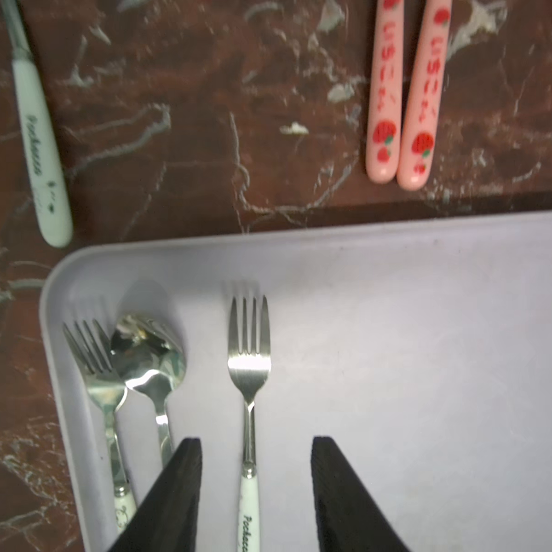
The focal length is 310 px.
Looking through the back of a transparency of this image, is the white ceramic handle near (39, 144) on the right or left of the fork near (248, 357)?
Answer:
Right.
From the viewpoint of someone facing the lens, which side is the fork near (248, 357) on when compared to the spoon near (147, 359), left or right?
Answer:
Left.
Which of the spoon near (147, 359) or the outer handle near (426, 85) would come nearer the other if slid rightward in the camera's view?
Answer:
The spoon.
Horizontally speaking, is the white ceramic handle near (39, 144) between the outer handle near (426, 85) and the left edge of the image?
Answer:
Yes.
